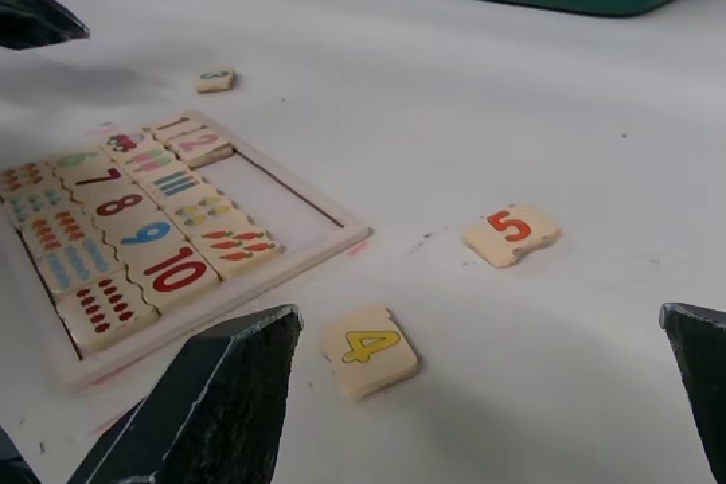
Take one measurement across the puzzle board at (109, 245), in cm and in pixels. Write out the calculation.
Actual size ≈ 13.0 cm
Edges: (20, 290), (274, 163)
Size in the image = √((274 - 20)² + (290 - 163)²) = 284 px
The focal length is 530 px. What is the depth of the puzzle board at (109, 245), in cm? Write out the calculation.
Distance = focal length · actual size / size in the image = 530 · 13.0 / 284 = 24.3 cm
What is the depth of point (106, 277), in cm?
21.5
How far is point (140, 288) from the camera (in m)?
0.210
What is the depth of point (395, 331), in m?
0.186
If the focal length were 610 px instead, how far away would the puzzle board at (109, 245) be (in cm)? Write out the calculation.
Distance = focal length · actual size / size in the image = 610 · 13.0 / 284 = 27.9 cm
